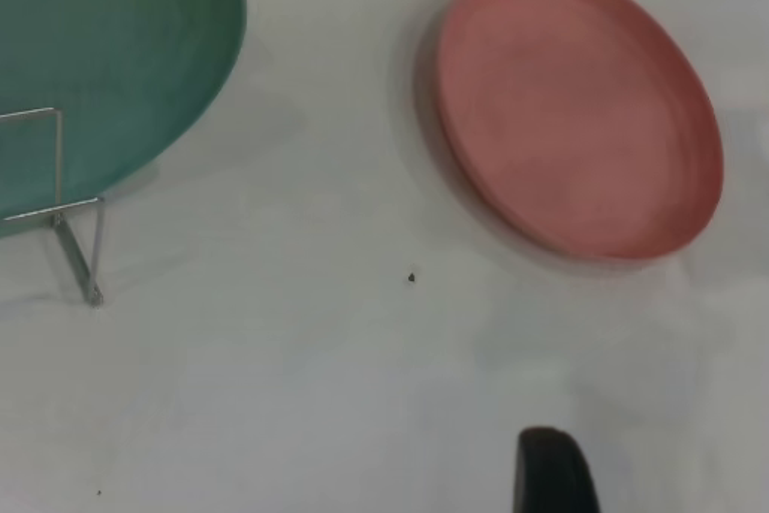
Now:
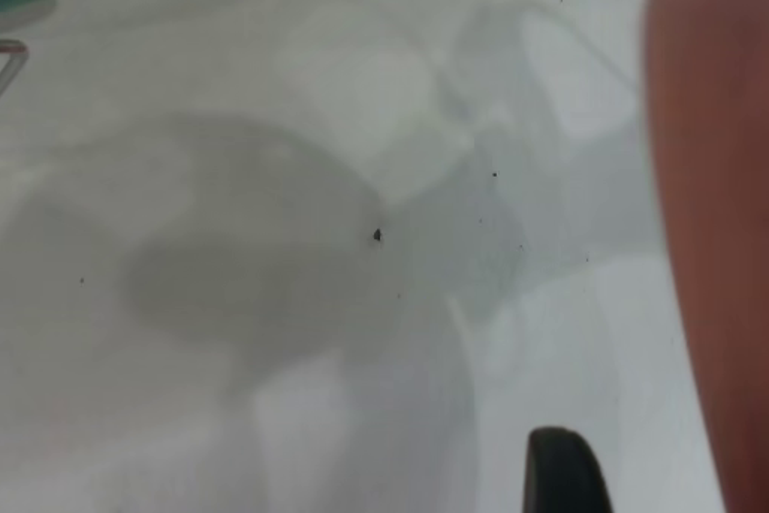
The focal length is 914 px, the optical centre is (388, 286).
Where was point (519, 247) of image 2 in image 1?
[489, 373]
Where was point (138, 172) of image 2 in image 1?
[211, 370]
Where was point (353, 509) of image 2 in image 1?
out of view
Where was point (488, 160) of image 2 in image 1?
[454, 318]
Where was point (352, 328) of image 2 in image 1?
[367, 446]
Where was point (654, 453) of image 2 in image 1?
[636, 511]
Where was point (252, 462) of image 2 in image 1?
out of view
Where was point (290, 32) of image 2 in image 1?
[298, 266]
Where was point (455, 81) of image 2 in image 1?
[419, 271]
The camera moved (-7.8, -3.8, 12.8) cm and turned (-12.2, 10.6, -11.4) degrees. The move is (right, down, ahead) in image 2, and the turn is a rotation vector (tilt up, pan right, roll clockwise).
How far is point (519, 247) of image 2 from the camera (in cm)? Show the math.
Same point in image 1: (489, 373)
Lens distortion: small
With the camera's turn undone = (489, 373) rotated by (12.2, -10.6, 11.4) degrees = (320, 180)
Parallax in x = 320 − 519 = -199 px
Pixels from centre = 320 − 388 = -68 px
Depth = (focal length × move right − pixels from centre × move ahead) ÷ parallax = (914 × (-7.8) − (-68) × 12.8) ÷ (-199) = (-7129.2 − (-870.4)) ÷ (-199) = -6258.8 ÷ (-199) = 31.5 cm
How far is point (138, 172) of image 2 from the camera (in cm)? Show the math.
Same point in image 1: (211, 370)
Lens distortion: small
With the camera's turn undone = (211, 370) rotated by (12.2, -10.6, 11.4) degrees = (31, 118)
Parallax in x = 31 − 138 = -107 px
Pixels from centre = 31 − 388 = -357 px
Depth = (focal length × move right − pixels from centre × move ahead) ÷ parallax = (914 × (-7.8) − (-357) × 12.8) ÷ (-107) = (-7129.2 − (-4569.6)) ÷ (-107) = -2559.6 ÷ (-107) = 23.9 cm
